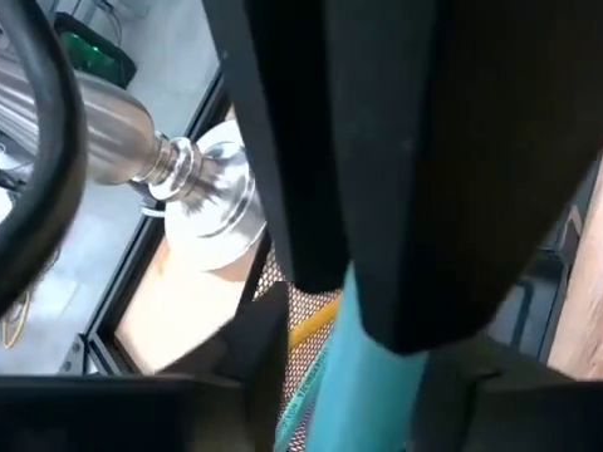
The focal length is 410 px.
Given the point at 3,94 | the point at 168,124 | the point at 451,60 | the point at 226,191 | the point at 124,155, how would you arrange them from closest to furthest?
the point at 451,60, the point at 3,94, the point at 124,155, the point at 226,191, the point at 168,124

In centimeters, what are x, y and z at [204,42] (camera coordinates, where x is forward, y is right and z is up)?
(223.4, -53.6, 101.3)

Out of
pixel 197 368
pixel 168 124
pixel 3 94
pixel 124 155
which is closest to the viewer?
pixel 197 368

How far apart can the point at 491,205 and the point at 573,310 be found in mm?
196

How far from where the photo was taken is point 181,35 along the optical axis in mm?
2415

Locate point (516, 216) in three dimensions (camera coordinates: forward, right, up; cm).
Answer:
(3.5, 1.9, 0.1)

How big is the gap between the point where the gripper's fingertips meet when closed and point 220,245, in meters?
0.193

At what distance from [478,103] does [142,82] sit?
9.352 ft

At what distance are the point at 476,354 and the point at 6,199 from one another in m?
3.680

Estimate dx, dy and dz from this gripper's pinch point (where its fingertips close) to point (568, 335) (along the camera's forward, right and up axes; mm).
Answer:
(78, 115, -31)

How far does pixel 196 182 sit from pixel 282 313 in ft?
0.684

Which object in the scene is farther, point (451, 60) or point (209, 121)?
point (209, 121)

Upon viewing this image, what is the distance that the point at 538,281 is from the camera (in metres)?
0.195

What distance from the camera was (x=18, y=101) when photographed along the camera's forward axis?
18.7 cm

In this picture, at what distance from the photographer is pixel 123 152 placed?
0.748 feet

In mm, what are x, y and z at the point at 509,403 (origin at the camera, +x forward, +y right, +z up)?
(51, 26, -23)

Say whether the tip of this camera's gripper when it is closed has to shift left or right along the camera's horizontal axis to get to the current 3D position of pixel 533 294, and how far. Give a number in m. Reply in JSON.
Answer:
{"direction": "right", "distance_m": 0.102}

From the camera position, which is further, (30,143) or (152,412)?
(30,143)

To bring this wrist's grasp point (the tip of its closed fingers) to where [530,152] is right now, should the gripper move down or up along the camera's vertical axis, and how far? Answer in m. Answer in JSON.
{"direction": "up", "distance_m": 0.026}

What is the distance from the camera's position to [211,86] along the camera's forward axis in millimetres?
386

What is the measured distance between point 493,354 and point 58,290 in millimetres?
2841

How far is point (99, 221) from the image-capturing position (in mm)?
2379

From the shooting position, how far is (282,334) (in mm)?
83

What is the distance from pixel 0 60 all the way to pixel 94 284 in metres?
2.289

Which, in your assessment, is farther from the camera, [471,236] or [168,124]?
[168,124]

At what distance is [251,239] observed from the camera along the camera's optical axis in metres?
0.280

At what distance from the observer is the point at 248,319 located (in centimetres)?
8.0
